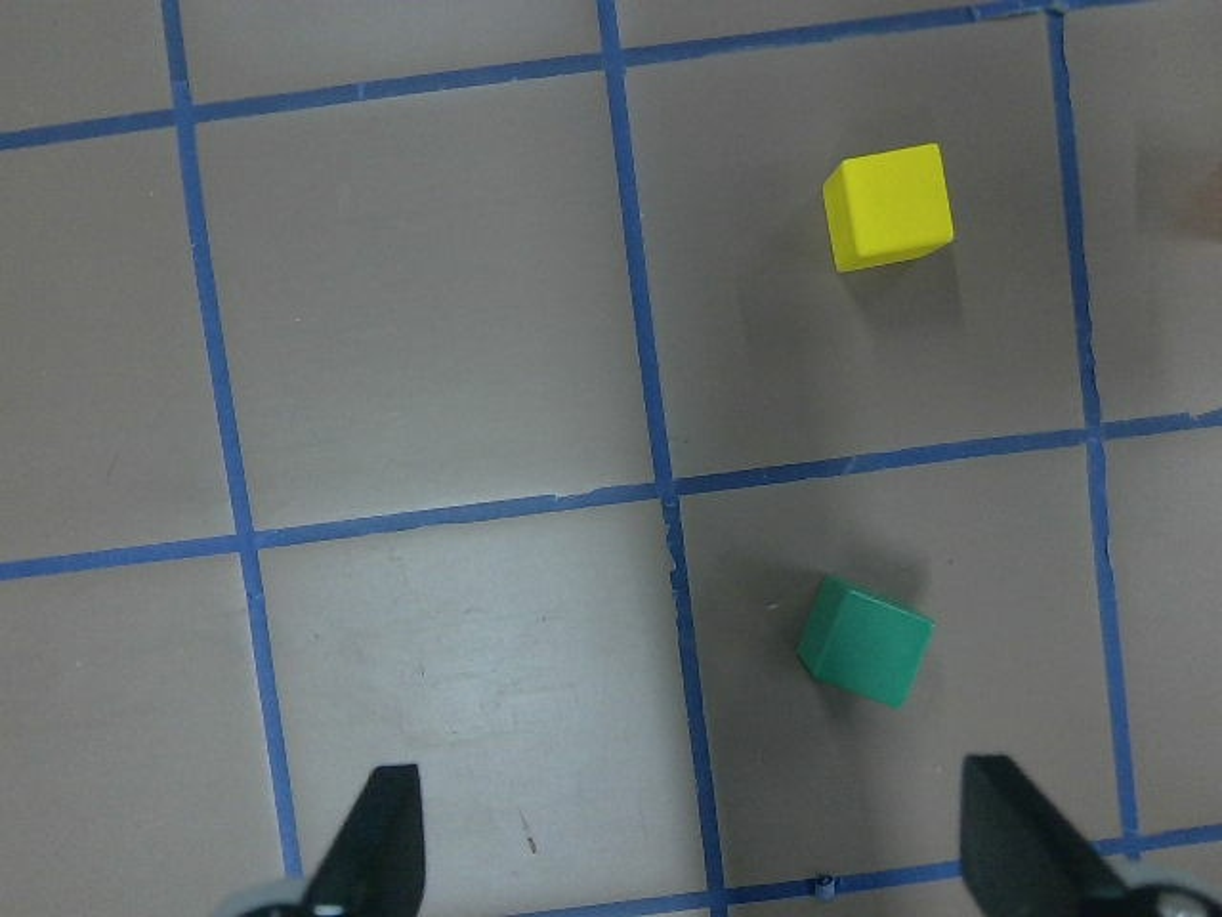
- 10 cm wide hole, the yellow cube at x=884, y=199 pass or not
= Yes
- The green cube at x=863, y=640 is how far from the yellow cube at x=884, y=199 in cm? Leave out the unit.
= 22.3
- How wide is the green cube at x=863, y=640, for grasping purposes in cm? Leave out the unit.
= 6.1
